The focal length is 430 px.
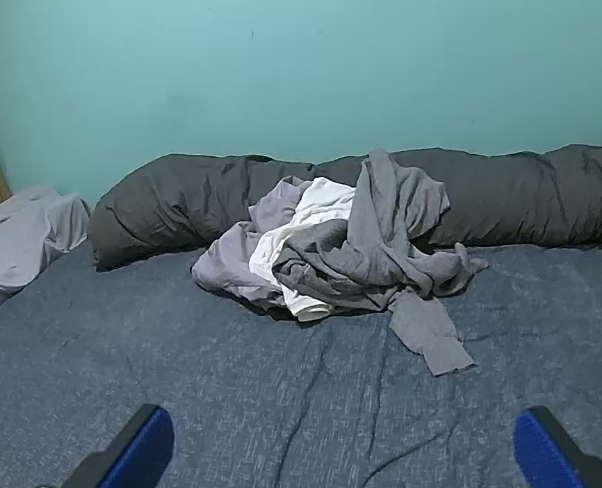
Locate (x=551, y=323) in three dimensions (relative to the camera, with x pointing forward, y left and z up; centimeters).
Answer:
(66.0, -44.6, -13.5)

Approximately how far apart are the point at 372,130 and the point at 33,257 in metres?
1.135

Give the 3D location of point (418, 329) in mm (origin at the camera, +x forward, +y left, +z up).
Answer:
(712, -202, -147)

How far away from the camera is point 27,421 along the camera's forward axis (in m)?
0.605

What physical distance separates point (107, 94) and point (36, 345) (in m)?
0.966

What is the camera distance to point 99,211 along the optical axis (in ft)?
3.677

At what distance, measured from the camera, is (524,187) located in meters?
0.938

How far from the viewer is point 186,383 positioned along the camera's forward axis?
0.685 metres

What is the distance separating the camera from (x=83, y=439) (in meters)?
0.559

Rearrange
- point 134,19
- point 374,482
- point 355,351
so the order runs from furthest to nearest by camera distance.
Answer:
point 134,19, point 355,351, point 374,482

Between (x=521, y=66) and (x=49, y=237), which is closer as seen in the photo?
(x=521, y=66)

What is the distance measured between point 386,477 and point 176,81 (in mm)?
1311

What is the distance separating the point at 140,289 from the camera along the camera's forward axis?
101.2 centimetres

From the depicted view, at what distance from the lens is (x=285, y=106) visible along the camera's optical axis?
128.4 cm

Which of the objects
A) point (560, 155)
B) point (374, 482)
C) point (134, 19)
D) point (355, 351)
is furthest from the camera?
point (134, 19)

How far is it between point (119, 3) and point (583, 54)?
1.499 metres

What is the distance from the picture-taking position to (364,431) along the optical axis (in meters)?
0.531

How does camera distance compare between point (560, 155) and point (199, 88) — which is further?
point (199, 88)

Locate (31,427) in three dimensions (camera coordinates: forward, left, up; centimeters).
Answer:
(58.7, 48.1, -30.0)

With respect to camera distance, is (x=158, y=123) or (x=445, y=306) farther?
(x=158, y=123)

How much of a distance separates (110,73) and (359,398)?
4.558 ft

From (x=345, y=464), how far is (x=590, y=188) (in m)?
0.856

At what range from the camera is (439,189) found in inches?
39.17
